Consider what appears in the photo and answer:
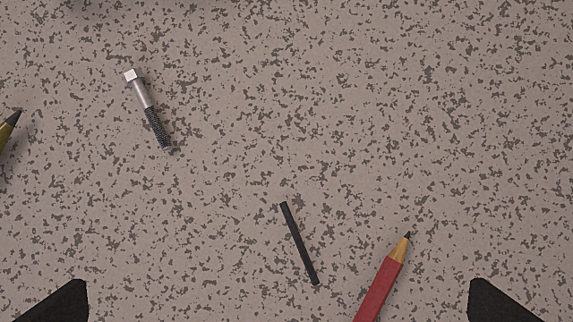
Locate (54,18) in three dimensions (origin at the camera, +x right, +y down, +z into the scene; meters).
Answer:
(-0.124, -0.076, 0.240)

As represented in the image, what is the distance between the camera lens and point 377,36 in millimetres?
233

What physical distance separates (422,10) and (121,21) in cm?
15.8

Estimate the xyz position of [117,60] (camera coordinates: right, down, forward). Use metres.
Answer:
(-0.089, -0.053, 0.237)

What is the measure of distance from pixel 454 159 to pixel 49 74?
21.5cm

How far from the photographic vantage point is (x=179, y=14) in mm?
238

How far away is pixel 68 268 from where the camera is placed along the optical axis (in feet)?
0.757

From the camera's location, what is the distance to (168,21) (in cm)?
23.8

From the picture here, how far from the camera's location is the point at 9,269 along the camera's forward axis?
23.2cm

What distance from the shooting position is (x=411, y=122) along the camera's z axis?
229mm

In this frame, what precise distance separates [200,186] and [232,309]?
0.209ft

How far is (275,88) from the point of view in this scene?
0.764ft

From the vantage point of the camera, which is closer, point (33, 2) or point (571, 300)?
point (571, 300)

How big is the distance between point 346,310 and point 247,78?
0.128 metres

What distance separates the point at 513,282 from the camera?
0.221 meters

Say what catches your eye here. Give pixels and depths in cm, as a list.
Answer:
- bolt (147, 105): 22.7 cm
